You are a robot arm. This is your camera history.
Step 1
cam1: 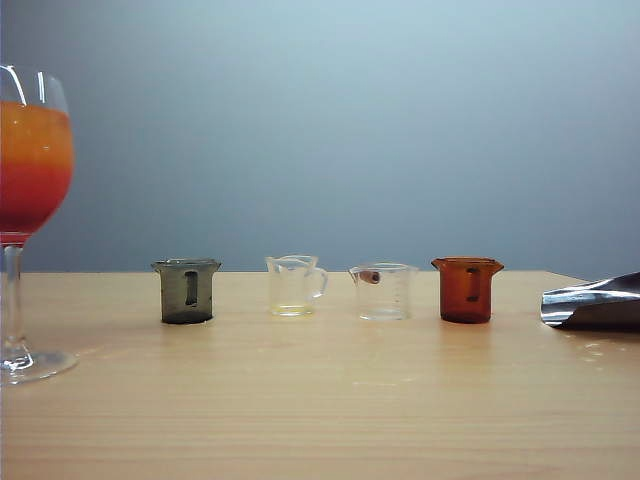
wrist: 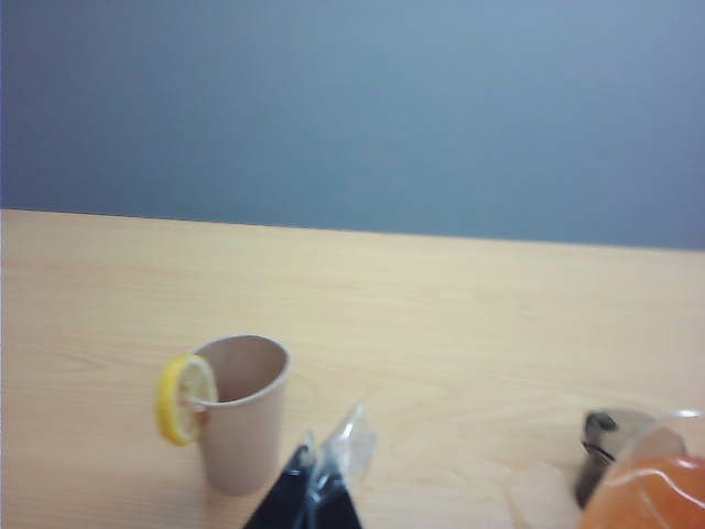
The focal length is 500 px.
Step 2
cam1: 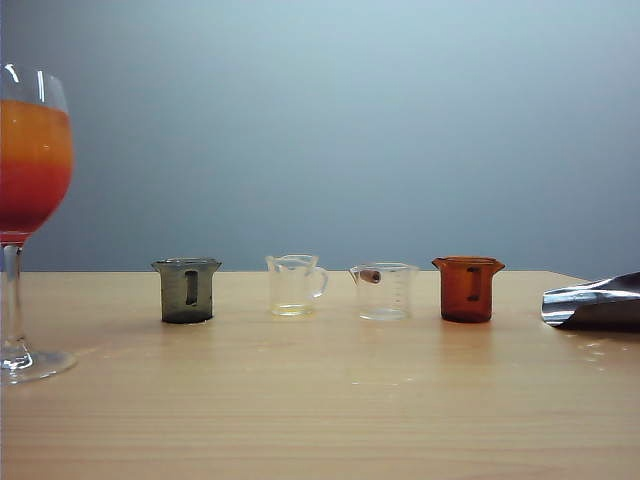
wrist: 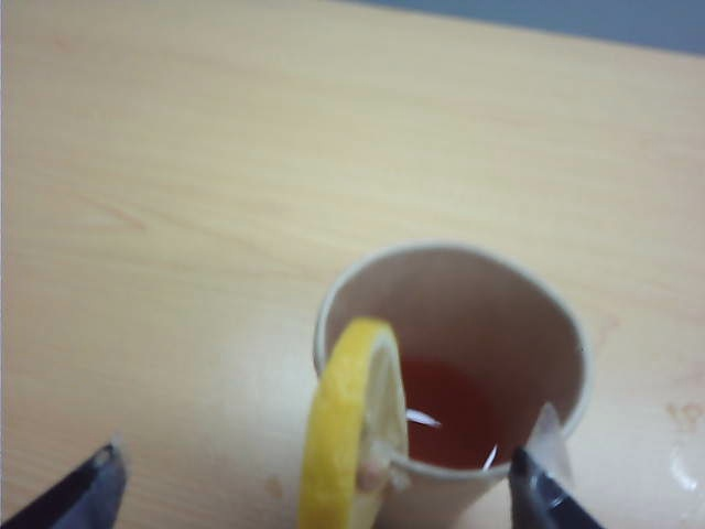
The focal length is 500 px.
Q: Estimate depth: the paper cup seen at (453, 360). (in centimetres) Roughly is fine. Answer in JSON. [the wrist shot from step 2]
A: {"answer_cm": 19}
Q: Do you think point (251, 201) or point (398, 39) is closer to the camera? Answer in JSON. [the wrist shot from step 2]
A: {"answer": "point (251, 201)"}
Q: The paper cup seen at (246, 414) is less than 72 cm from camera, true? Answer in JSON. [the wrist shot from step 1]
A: {"answer": true}
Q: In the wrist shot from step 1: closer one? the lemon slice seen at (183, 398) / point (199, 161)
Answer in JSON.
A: {"answer": "lemon slice seen at (183, 398)"}
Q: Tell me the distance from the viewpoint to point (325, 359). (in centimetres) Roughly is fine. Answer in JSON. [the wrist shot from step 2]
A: {"answer_cm": 13}
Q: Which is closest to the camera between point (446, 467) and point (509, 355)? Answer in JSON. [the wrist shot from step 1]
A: {"answer": "point (446, 467)"}
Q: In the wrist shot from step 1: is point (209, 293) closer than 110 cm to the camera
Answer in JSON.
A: {"answer": true}
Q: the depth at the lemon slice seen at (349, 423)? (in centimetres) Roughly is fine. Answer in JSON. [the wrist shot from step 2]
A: {"answer_cm": 9}
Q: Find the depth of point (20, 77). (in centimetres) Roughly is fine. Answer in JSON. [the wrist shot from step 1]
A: {"answer_cm": 75}
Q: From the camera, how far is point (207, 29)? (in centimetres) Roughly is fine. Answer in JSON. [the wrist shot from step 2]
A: {"answer_cm": 47}
